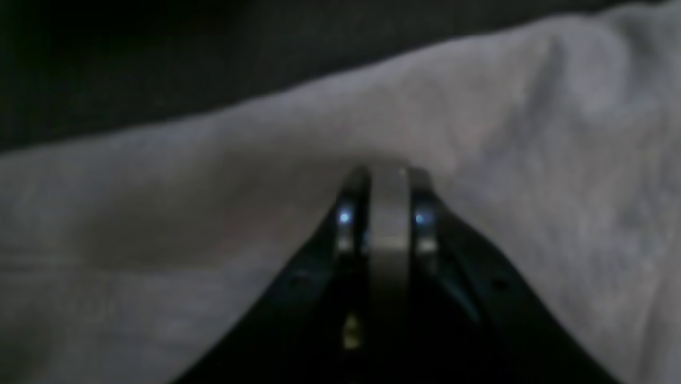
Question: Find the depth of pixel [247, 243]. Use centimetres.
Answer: Around 12 centimetres.

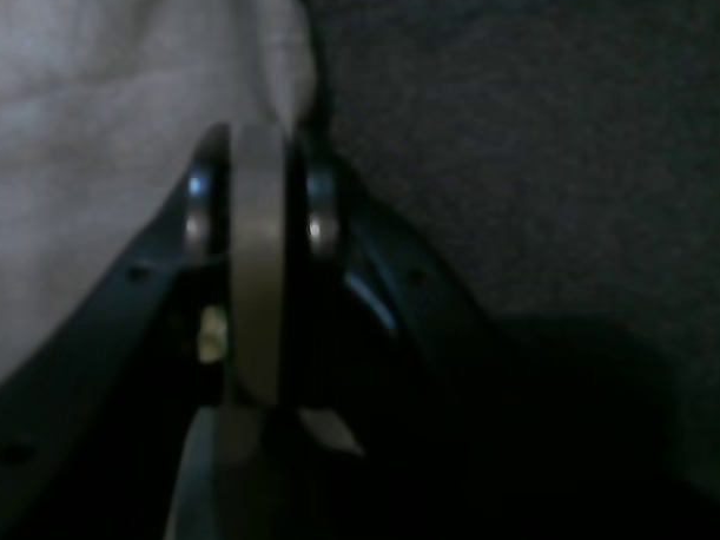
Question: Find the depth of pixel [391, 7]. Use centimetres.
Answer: Around 12 centimetres.

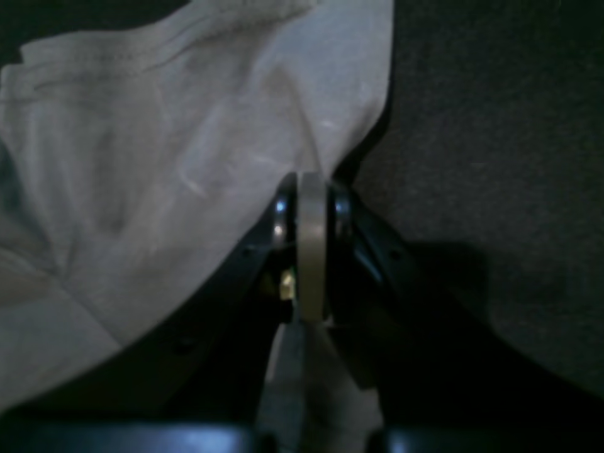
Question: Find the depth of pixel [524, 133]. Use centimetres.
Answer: Around 11 centimetres.

